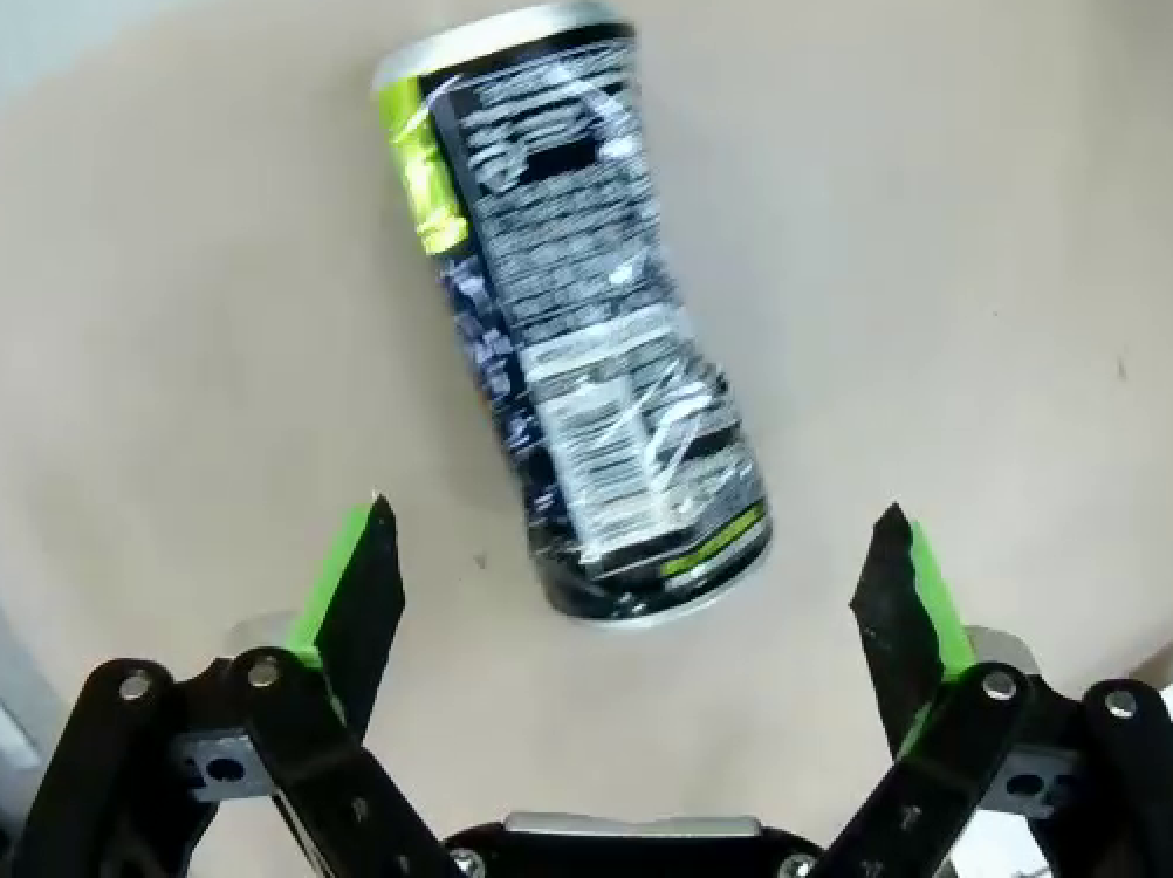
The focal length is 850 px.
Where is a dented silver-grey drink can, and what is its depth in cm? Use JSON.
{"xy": [574, 317], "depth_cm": 14.6}
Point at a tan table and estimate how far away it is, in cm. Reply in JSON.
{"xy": [1036, 108], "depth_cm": 19.6}
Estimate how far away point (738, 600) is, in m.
0.212
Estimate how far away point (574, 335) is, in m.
0.147
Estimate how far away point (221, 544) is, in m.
0.192
